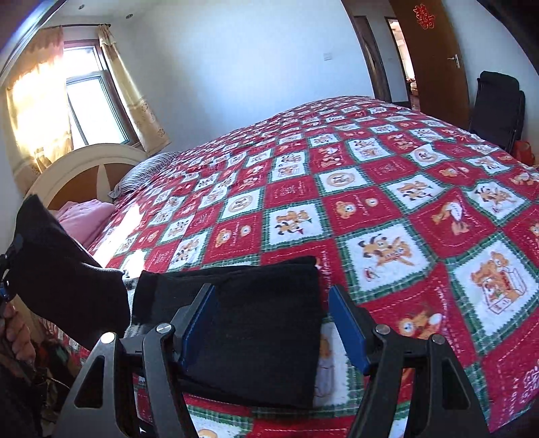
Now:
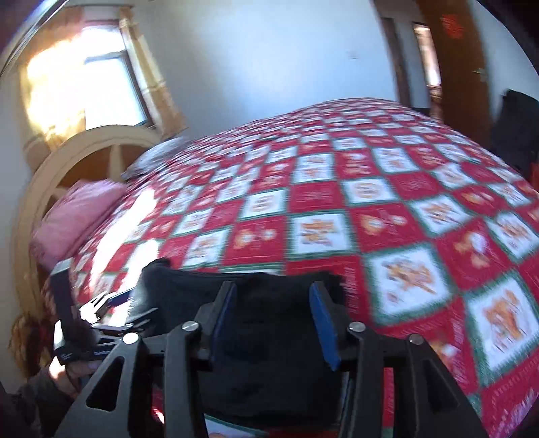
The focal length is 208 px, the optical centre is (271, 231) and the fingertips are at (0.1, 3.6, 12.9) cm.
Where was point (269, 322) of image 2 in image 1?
[248, 311]
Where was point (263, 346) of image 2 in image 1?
[245, 334]
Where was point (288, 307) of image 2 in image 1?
[265, 294]
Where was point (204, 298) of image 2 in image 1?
[188, 297]
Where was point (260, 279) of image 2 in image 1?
[237, 273]
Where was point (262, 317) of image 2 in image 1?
[242, 306]
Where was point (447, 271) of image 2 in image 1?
[425, 242]
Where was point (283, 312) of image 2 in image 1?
[261, 300]
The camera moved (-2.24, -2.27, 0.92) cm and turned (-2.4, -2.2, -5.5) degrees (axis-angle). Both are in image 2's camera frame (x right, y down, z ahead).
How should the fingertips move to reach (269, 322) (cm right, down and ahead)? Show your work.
Same point in image 1: (248, 311)
Lens distortion: too large to triangulate
Depth ≈ 18.5 cm
Right of the camera ≈ -0.2 cm
Down from the camera ≈ 8.7 cm
From the fingertips = (right, down, depth) - fingertips = (-0.2, 8.7, 18.5) - (0.1, 3.6, 12.9) = (-0.3, 5.1, 5.6) cm
Between the fingers? no
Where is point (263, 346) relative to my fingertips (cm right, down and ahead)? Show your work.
Same point in image 1: (245, 334)
Lens distortion: too large to triangulate
Depth ≈ 17.1 cm
Right of the camera ≈ -0.8 cm
Down from the camera ≈ 10.6 cm
From the fingertips = (right, down, depth) - fingertips = (-0.8, 10.6, 17.1) - (0.1, 3.6, 12.9) = (-0.9, 7.0, 4.2) cm
Between the fingers? no
